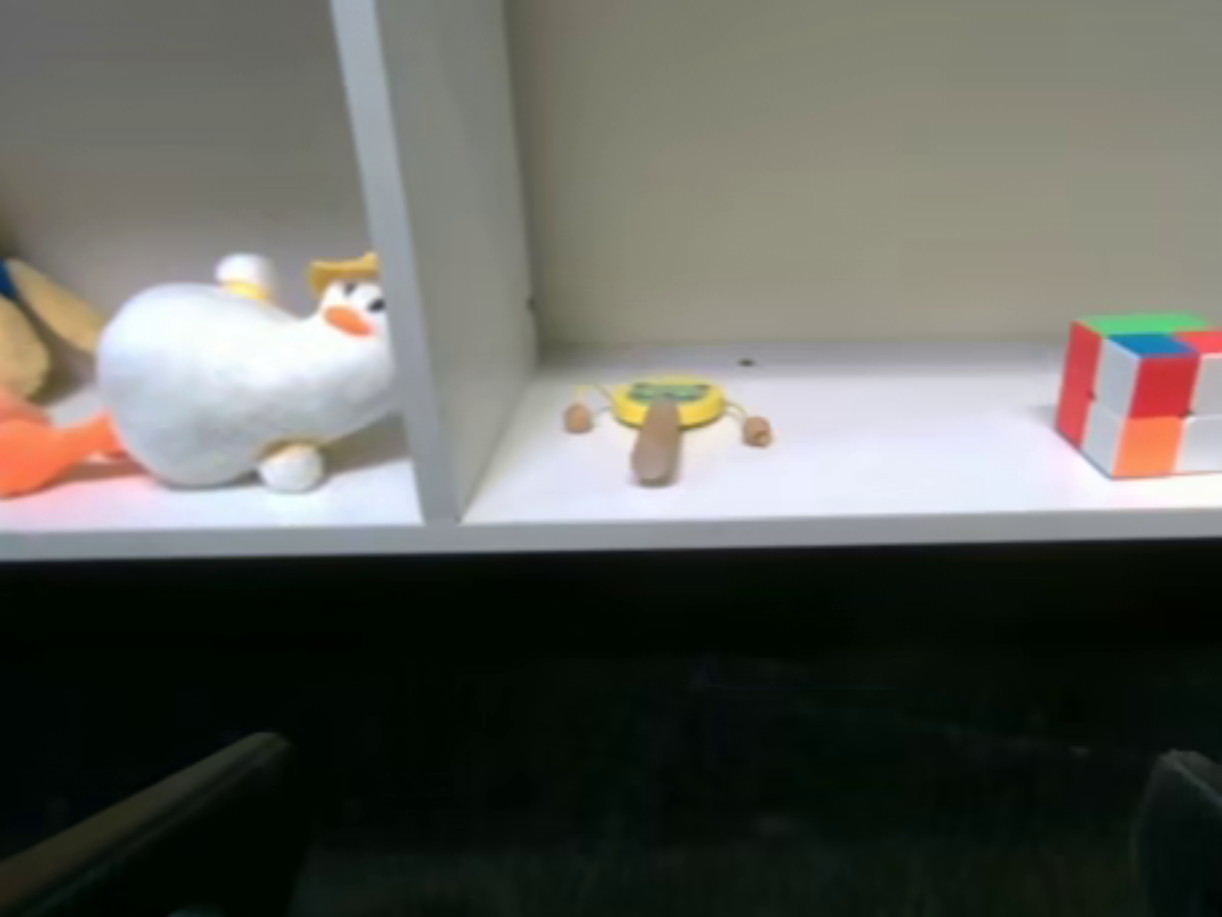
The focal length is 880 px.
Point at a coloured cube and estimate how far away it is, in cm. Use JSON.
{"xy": [1159, 386], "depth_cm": 31.6}
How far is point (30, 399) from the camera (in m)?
0.398
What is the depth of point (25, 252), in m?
0.423
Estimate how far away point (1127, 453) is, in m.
0.328
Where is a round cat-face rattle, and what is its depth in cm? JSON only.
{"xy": [664, 405], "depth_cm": 38.3}
